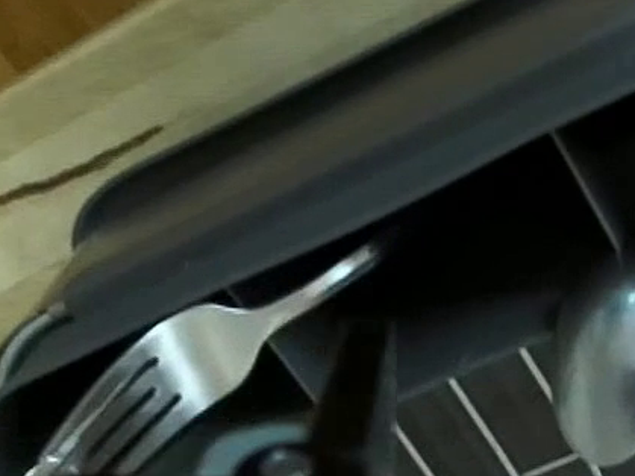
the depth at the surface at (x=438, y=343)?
30.3 cm

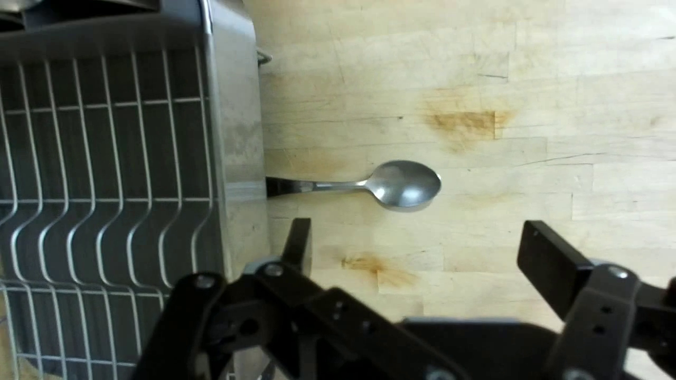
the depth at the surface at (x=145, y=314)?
36.6 cm

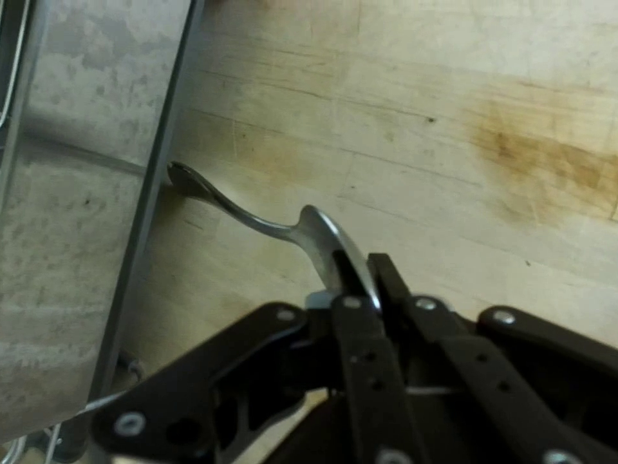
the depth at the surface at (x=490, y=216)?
20.9 cm

